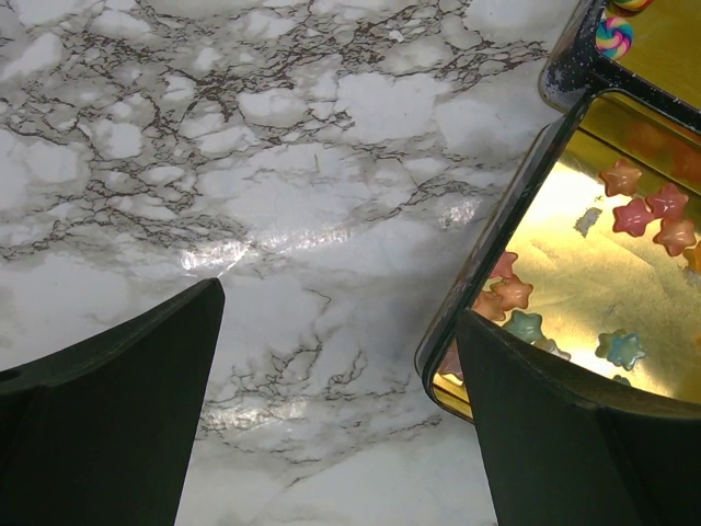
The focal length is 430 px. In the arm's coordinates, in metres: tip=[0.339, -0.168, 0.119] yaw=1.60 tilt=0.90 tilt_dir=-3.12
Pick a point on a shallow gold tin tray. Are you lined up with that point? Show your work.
Shallow gold tin tray: at (599, 279)
Spot straight below the gripper: (343, 304)
Error right in the image: about 0.147 m
Error up in the image: about 0.014 m
Image right, in the arm's axes = (cos(yaw), sin(yaw)) = (cos(1.60), sin(1.60)) = (-0.029, 1.000)
Image up, in the arm's axes = (-sin(yaw), cos(yaw)) = (-1.000, -0.029)
Move = error right * image right + error up * image up = 0.147 * (-0.029, 1.000) + 0.014 * (-1.000, -0.029) = (-0.018, 0.147) m
Goal = tip + move = (0.339, -0.168) + (-0.018, 0.147) = (0.321, -0.021) m
Length of the move = sqrt((-0.018)^2 + 0.147^2) = 0.148 m
Lined up (within 0.02 m)? 0.148 >= 0.02, so no
